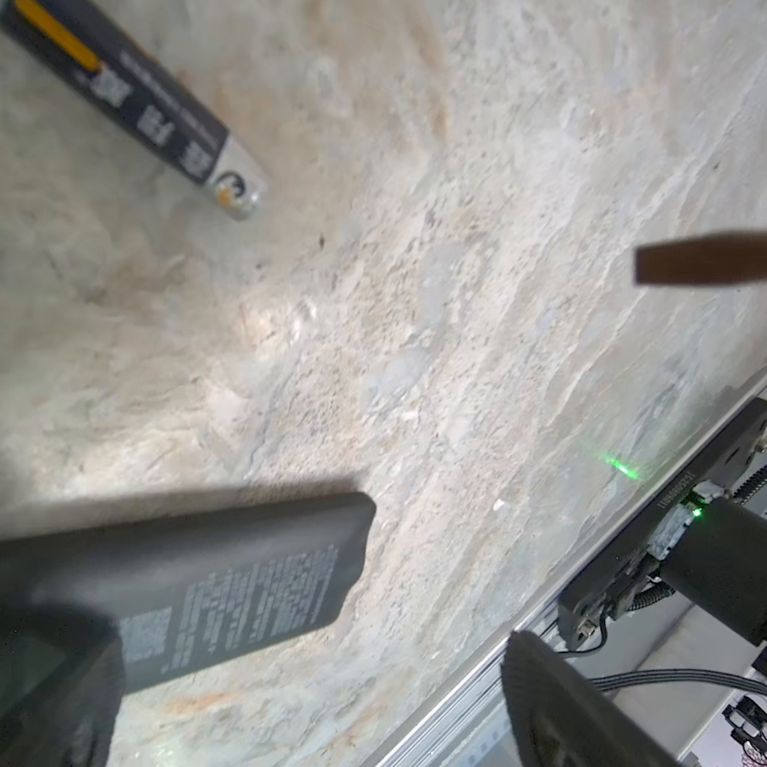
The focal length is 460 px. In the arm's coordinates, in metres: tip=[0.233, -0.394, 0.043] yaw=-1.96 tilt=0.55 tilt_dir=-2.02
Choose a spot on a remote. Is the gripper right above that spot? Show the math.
Remote: at (223, 582)
Spot straight below the gripper: (260, 573)
Offset right in the image ≈ -0.010 m
Offset up in the image ≈ 0.003 m
Image right, in the arm's axes = (cos(yaw), sin(yaw)) = (cos(-1.96), sin(-1.96)) = (-0.379, -0.925)
Image up, in the arm's axes = (-sin(yaw), cos(yaw)) = (0.925, -0.379)
Move = offset right × image right + offset up × image up = -0.010 × (-0.379, -0.925) + 0.003 × (0.925, -0.379) = (0.007, 0.008) m
Target = tip + move = (0.233, -0.394) + (0.007, 0.008) = (0.240, -0.386) m
Length of the move = √(0.007² + 0.008²) = 0.011 m
Lined up (within 0.02 m)? 0.011 < 0.02, so yes
